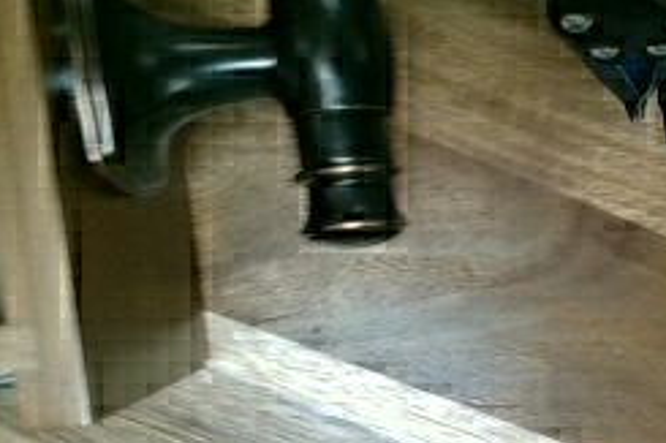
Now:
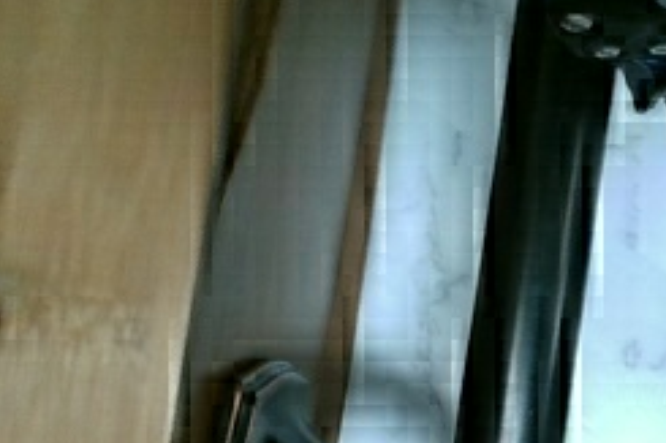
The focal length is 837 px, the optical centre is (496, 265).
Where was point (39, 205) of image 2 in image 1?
out of view
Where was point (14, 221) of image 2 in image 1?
out of view
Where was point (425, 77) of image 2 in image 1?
out of view
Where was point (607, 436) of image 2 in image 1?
out of view
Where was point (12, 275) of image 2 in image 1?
out of view
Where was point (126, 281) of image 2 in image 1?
out of view
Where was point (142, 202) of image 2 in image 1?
out of view
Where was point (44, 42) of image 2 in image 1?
out of view
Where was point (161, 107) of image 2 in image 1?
out of view
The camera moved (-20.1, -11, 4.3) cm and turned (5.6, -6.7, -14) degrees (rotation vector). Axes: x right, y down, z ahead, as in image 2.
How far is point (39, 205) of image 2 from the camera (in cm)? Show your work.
Same point in image 1: out of view, so can't triangulate
Depth ≈ 10.7 cm
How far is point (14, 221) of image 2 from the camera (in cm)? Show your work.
Same point in image 1: out of view, so can't triangulate
Depth ≈ 10.7 cm
